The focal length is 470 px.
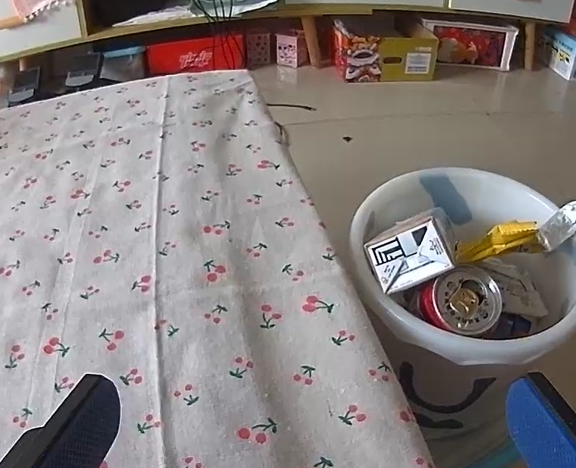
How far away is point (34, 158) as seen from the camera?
1.304 ft

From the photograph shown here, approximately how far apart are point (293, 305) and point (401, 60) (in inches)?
44.44

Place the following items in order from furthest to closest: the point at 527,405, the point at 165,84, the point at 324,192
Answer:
the point at 324,192, the point at 165,84, the point at 527,405

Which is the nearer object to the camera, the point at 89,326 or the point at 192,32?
the point at 89,326

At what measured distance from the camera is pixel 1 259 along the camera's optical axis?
0.981 ft

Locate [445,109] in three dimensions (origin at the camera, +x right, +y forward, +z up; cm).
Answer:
(40.6, 113.7, 32.6)

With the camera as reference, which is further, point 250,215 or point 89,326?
point 250,215

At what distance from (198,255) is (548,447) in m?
0.25

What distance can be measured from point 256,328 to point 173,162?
0.18 m

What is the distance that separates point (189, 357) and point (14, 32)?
4.033 feet

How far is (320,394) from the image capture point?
0.23 metres

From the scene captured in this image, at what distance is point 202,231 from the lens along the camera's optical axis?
31.4cm

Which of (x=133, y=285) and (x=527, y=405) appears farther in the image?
(x=133, y=285)

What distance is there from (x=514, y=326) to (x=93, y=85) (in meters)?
1.14

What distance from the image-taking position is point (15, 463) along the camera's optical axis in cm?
6.8

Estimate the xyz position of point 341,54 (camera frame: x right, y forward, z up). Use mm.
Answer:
(145, 1225, 499)

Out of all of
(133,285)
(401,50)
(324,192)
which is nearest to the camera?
(133,285)

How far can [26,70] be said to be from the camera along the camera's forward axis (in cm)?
112.4

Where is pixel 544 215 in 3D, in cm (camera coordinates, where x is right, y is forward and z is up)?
(21.2, 34.7, 1.7)

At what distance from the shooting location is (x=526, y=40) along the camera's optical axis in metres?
1.33

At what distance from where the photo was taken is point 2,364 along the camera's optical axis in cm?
23.2

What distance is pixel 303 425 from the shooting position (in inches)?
8.38

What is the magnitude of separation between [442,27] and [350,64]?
13.80 inches
